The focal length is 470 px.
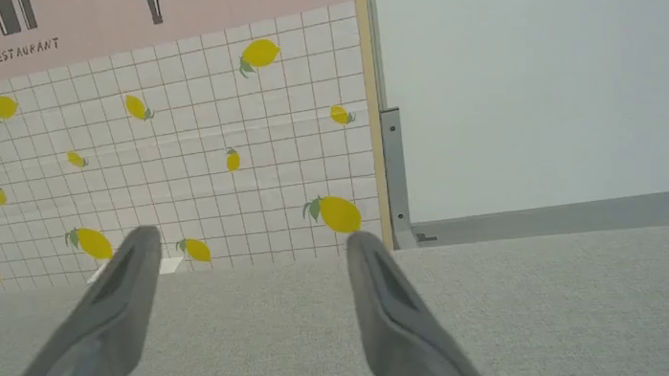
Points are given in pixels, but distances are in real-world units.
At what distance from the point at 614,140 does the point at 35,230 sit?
1.361 m

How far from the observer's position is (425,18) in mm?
1076

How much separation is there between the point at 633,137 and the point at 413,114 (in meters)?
0.468

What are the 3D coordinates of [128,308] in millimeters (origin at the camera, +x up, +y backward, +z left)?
(-23, -83, 38)

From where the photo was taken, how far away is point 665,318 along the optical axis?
0.372 metres

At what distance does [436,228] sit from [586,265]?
79.6 centimetres

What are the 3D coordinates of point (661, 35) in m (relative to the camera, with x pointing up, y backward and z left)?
(0.309, -1.098, -0.656)

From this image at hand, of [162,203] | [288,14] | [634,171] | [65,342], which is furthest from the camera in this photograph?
[634,171]

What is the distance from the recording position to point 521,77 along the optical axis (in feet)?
3.678

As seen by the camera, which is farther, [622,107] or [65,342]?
[622,107]

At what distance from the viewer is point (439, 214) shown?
123.4 centimetres

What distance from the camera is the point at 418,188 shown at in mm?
1209

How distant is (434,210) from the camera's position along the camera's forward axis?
48.43 inches

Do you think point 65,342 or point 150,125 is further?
point 150,125

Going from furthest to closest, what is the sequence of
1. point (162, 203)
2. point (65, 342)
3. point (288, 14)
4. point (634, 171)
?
point (634, 171) > point (162, 203) > point (288, 14) > point (65, 342)

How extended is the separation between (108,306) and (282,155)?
91.8cm

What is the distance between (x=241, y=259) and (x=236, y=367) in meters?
0.739

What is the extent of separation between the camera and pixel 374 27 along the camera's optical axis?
107.5cm

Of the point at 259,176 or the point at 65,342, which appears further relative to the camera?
the point at 259,176

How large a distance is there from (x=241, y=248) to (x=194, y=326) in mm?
665

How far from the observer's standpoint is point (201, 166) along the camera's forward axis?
1001 mm

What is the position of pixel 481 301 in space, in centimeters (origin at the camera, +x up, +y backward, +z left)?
(-9.2, -40.7, -11.6)

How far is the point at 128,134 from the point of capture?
0.972 metres
